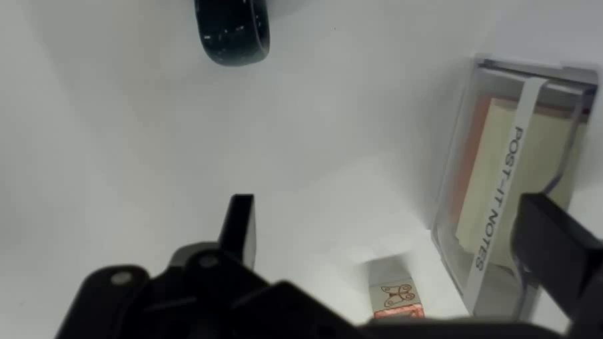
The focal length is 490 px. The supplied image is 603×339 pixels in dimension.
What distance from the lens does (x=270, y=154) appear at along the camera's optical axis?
12.05 inches

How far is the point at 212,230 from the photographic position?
32.2cm

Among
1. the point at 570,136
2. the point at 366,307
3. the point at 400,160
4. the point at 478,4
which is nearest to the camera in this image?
the point at 570,136

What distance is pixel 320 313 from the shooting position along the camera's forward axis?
3.58 inches

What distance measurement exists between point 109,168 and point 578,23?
29.4 cm

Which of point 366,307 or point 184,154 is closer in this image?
point 184,154

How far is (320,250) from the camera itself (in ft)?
1.067

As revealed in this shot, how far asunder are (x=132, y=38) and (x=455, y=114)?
199 millimetres

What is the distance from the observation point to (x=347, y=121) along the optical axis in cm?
29.8

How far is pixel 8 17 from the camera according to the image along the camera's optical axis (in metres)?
0.284

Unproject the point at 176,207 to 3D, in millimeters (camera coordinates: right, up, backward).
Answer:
(-81, -24, -318)

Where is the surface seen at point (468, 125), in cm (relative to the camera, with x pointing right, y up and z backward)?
(9.8, 2.6, -28.8)

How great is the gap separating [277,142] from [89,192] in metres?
0.127

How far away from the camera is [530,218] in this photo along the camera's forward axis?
152mm

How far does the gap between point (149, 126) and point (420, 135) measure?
0.168m

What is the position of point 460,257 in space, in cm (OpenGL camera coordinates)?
(7.8, -4.3, -24.3)

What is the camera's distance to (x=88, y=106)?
0.299 meters

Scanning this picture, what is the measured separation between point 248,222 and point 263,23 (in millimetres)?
143

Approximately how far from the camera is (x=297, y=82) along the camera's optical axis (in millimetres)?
292

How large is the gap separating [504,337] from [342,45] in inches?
8.58

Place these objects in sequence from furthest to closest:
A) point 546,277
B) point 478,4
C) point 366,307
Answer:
point 366,307
point 478,4
point 546,277

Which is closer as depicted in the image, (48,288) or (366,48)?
(366,48)
